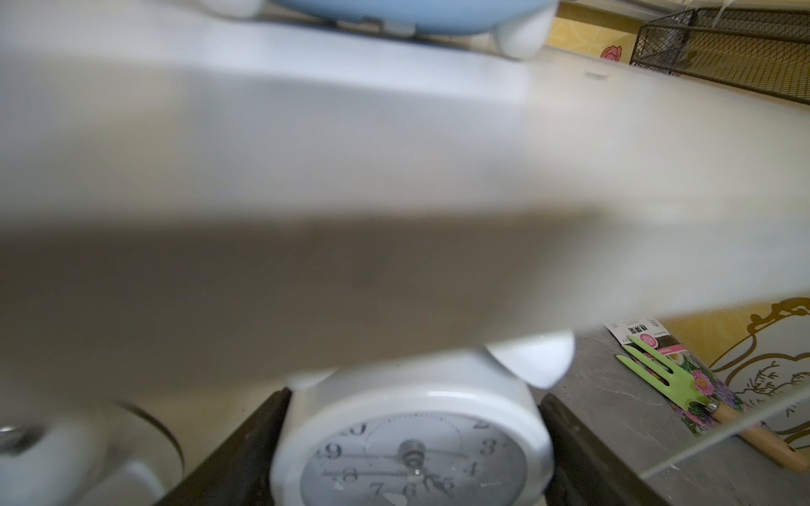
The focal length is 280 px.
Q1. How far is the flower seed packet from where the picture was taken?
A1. about 46.3 cm

